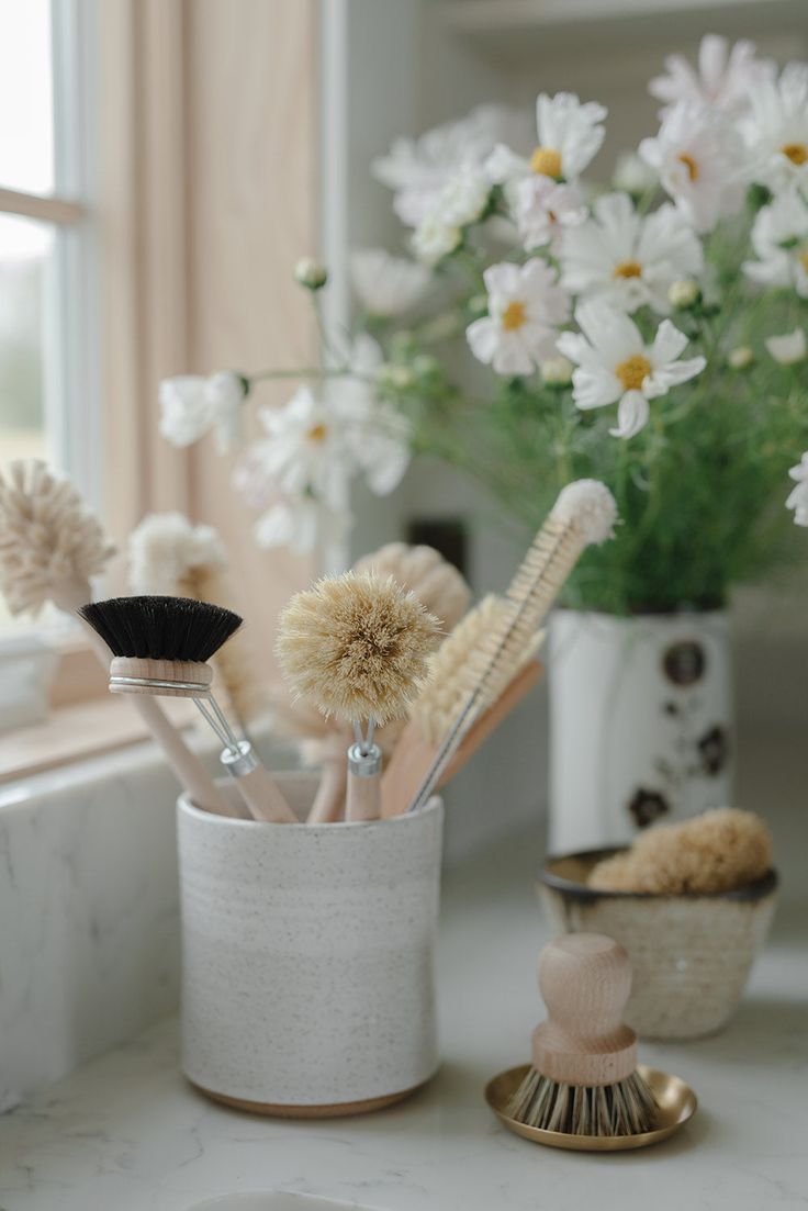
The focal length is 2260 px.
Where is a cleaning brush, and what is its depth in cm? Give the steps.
Location: (522, 613)
Edges: (385, 811), (598, 482)
Size in pixels = √((598 - 385)² + (811 - 482)²) = 392 px
True size ≈ 15.4 cm
Depth = focal length · true size / size in pixels = 2260 · 15.4 / 392 = 88.8 cm
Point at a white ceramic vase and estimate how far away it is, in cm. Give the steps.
Location: (309, 959)
Edges: (306, 1116), (309, 776)
Size in pixels = √((309 - 306)² + (1116 - 776)²) = 340 px
True size ≈ 13.1 cm
Depth = focal length · true size / size in pixels = 2260 · 13.1 / 340 = 87.1 cm
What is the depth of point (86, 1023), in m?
0.93
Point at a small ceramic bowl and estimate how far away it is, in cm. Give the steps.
Location: (668, 943)
Edges: (539, 881), (745, 979)
Size in pixels = √((745 - 539)² + (979 - 881)²) = 228 px
True size ≈ 9.6 cm
Depth = focal length · true size / size in pixels = 2260 · 9.6 / 228 = 95.2 cm
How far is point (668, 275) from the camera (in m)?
0.95
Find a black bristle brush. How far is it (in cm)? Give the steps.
Location: (183, 672)
Edges: (125, 597), (292, 820)
Size in pixels = √((292 - 125)² + (820 - 597)²) = 279 px
True size ≈ 9.8 cm
Depth = focal length · true size / size in pixels = 2260 · 9.8 / 279 = 79.4 cm
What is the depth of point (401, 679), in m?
0.80
